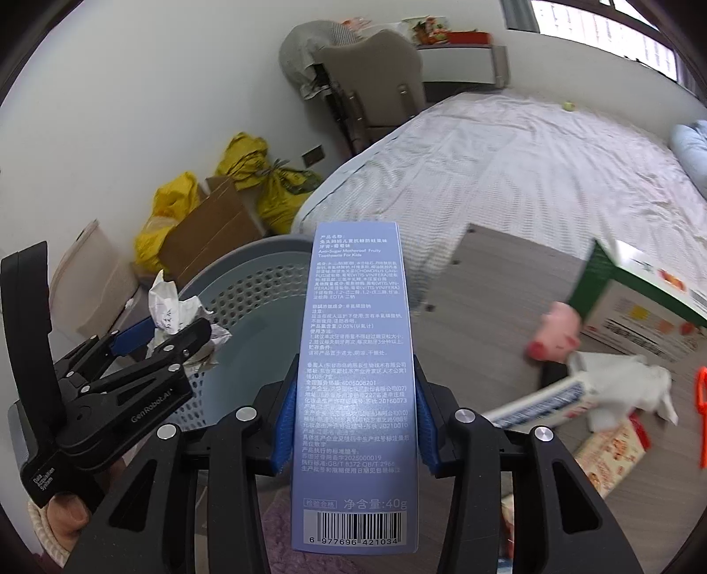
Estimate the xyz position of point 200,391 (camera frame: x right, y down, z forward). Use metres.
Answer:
(-0.196, 0.114, 0.292)

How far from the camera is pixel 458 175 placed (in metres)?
0.492

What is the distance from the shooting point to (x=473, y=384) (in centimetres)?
17.3

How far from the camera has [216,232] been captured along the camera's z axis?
35.12 inches

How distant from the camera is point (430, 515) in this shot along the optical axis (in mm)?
127

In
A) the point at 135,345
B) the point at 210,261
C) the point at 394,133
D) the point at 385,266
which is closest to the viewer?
the point at 385,266

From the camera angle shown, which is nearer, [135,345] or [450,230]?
[135,345]

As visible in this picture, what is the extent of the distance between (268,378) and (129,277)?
71.6 cm

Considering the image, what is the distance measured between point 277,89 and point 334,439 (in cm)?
159.2

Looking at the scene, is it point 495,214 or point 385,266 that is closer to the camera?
point 385,266

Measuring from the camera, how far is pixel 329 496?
0.234ft

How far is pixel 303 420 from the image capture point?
87mm

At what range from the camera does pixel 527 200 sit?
396 millimetres

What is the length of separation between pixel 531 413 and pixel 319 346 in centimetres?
13.4

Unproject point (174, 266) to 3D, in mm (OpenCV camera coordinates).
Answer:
(-626, -120, 790)

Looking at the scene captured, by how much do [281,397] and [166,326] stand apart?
14.4 cm

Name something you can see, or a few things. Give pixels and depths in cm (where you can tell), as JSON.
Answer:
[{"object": "tall blue toothpaste box", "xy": [356, 375], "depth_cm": 9.6}, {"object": "basket", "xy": [248, 287], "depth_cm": 33.9}, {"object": "green-edged carton", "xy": [641, 300]}, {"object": "pink toy", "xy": [555, 336], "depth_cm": 14.3}, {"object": "small printed box", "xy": [614, 451]}]

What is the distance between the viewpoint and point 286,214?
47.71 inches
